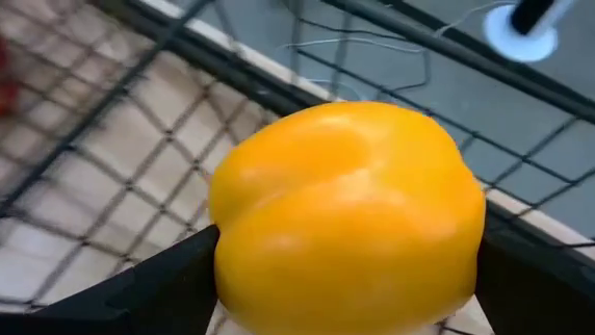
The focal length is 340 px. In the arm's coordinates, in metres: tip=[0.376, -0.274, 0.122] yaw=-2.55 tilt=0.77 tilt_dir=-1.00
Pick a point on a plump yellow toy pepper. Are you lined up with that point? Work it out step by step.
Plump yellow toy pepper: at (346, 197)
Spot straight below the gripper: (354, 242)
Offset right in the image ≈ -0.005 m
Offset up in the image ≈ 0.005 m
Image right, in the arm's axes = (cos(yaw), sin(yaw)) = (cos(-2.55), sin(-2.55)) = (-0.830, -0.558)
Image up, in the arm's axes = (-sin(yaw), cos(yaw)) = (0.558, -0.830)
Move = offset right * image right + offset up * image up = -0.005 * (-0.830, -0.558) + 0.005 * (0.558, -0.830) = (0.007, -0.001) m
Goal = tip + move = (0.376, -0.274) + (0.007, -0.001) = (0.383, -0.275) m
Distance to move = sqrt(0.007^2 + (-0.001)^2) = 0.007 m
Lined up (within 0.02 m)? 0.007 < 0.02, so yes
